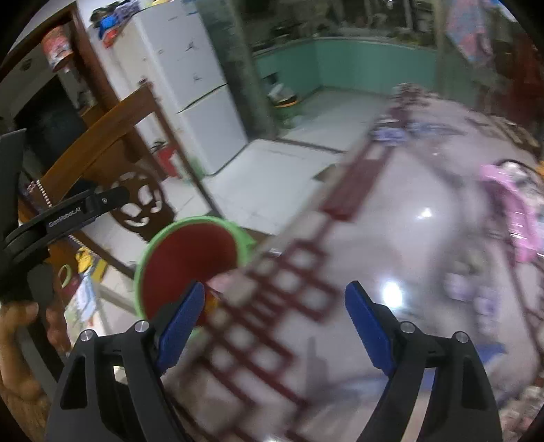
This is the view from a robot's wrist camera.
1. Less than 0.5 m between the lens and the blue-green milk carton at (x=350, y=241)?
I don't see a blue-green milk carton.
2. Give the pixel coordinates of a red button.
I can't find the red button in this picture.
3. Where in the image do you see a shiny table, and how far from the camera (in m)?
(x=395, y=237), 0.202 m
